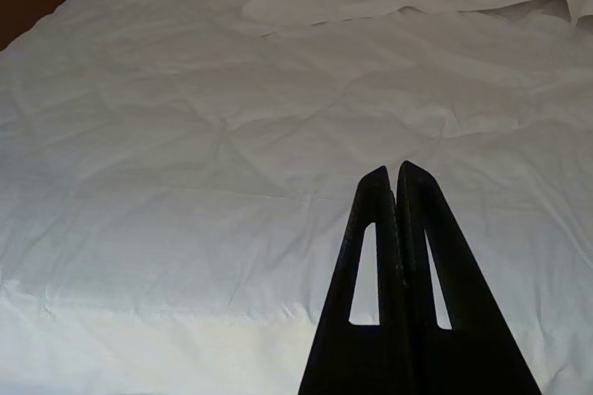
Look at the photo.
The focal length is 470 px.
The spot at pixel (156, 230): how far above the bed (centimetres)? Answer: Its height is 0.0 cm.
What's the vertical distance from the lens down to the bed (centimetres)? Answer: It's 39.5 cm up.
